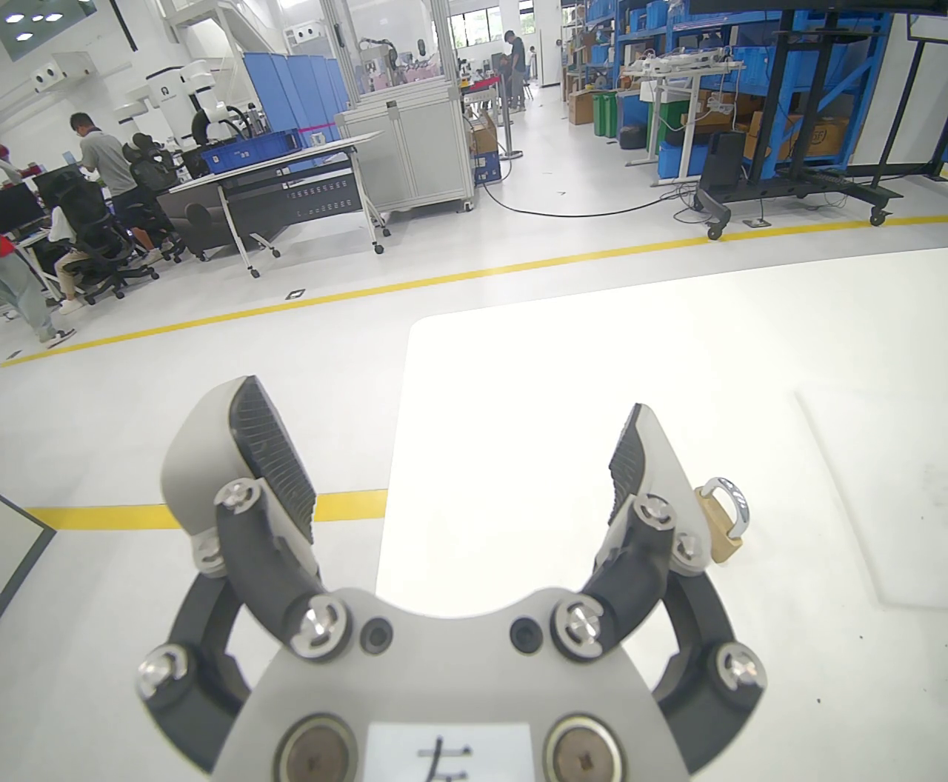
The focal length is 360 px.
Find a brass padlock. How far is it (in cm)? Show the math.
Position in the image: (726, 533)
Edge pixels: (716, 478), (735, 551)
Span in pixels = √((735 - 716)² + (551 - 478)²) = 75 px
Physical span ≈ 5.1 cm
Distance from the camera = focal length × physical span / span in pixels = 360 × 5.1 / 75 = 24.5 cm
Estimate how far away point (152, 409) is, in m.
1.877
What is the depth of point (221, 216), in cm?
322.5
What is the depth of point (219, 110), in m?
2.889
